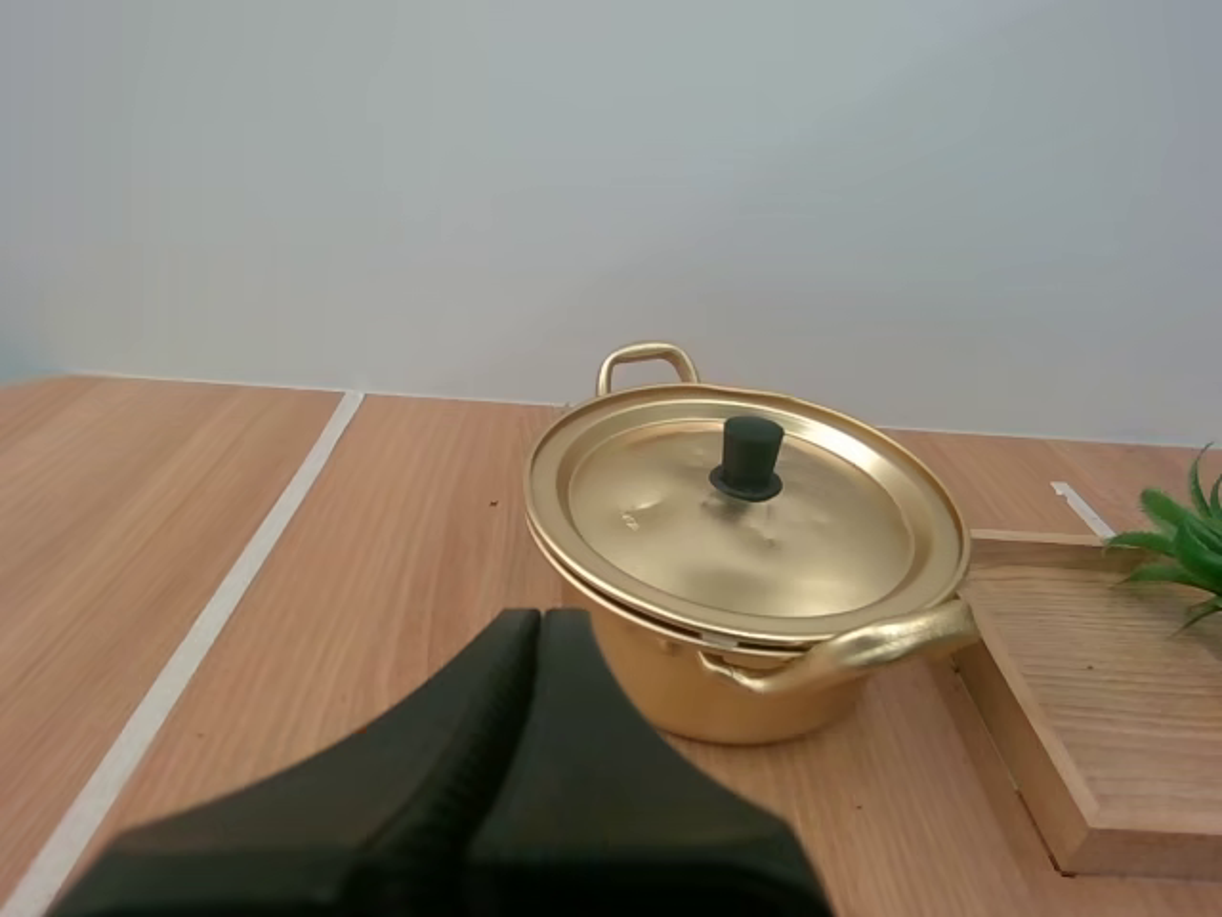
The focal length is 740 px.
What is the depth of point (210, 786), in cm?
24.4
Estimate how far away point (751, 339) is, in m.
0.473
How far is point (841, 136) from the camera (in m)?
0.410
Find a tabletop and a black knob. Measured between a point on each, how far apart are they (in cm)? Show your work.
Tabletop: pixel (212, 608), depth ~ 31.5 cm
Black knob: pixel (747, 459), depth ~ 27.3 cm
Offset across the image ~ 23.0 cm
Depth offset = 31.5 - 27.3 = 4.2 cm
Distance = sqrt(offset across the image**2 + depth offset**2) = sqrt(23.0**2 + 4.2**2) = 23.4 cm
